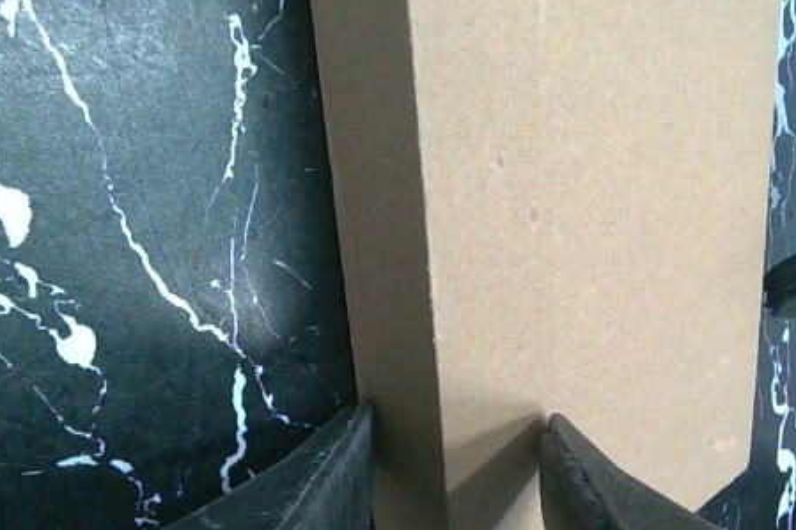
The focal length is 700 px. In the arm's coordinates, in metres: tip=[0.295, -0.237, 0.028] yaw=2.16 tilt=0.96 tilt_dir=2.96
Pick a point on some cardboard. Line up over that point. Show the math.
Cardboard: at (548, 78)
Going straight down, the gripper lands at: (453, 427)
Error right in the image ≈ 0.012 m
Error up in the image ≈ 0.070 m
Image right, in the arm's axes = (cos(yaw), sin(yaw)) = (cos(2.16), sin(2.16)) = (-0.556, 0.831)
Image up, in the arm's axes = (-sin(yaw), cos(yaw)) = (-0.831, -0.556)
Move = error right * image right + error up * image up = 0.012 * (-0.556, 0.831) + 0.070 * (-0.831, -0.556) = (-0.065, -0.029) m
Goal = tip + move = (0.295, -0.237) + (-0.065, -0.029) = (0.230, -0.266) m
Distance to move = sqrt((-0.065)^2 + (-0.029)^2) = 0.071 m
Lined up before moving (within 0.02 m)? 0.071 >= 0.02, so no
